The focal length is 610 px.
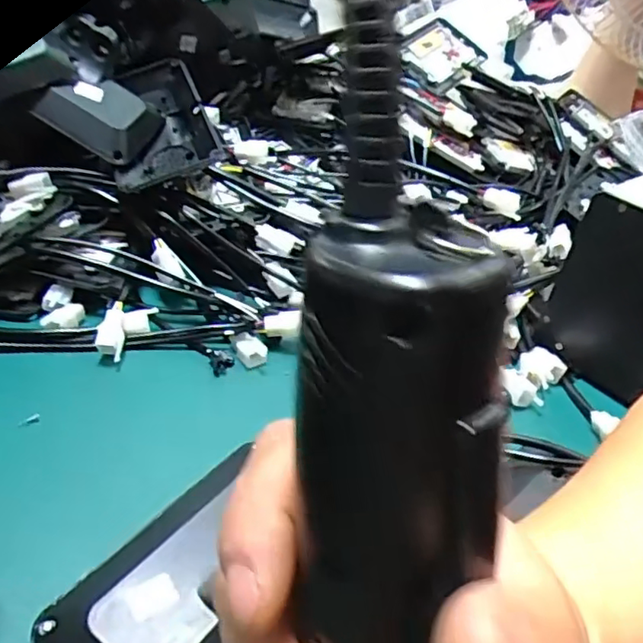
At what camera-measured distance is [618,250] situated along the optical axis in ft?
1.537

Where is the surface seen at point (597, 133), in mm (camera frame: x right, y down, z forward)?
(319, -217, 699)

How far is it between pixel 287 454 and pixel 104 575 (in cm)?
20.5

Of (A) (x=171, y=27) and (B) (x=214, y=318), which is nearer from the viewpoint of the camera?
(B) (x=214, y=318)

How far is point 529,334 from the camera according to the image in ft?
1.712

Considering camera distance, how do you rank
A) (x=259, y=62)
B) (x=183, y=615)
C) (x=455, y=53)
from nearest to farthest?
(x=183, y=615)
(x=259, y=62)
(x=455, y=53)

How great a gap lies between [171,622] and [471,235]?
0.400m

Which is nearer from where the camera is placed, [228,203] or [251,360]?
[251,360]

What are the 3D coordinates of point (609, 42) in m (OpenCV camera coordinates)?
(0.335, -0.324, 0.703)

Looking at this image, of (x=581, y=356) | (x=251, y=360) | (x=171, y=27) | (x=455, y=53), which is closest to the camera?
(x=251, y=360)

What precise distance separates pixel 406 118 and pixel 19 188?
0.409 metres

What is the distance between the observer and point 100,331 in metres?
0.445

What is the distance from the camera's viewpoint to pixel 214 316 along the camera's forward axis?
485mm

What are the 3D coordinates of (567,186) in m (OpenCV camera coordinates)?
(0.246, -0.135, 0.605)

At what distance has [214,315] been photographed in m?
0.485

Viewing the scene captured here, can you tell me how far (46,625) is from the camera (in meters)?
0.274

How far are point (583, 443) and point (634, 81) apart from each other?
23.63 inches

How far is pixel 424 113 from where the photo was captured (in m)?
0.694

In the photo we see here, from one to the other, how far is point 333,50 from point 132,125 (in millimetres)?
301

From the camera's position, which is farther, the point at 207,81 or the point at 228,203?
the point at 207,81

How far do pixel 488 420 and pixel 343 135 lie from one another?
1.219ft

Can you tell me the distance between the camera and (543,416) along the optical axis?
45.1 centimetres

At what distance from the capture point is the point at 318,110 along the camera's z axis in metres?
0.702
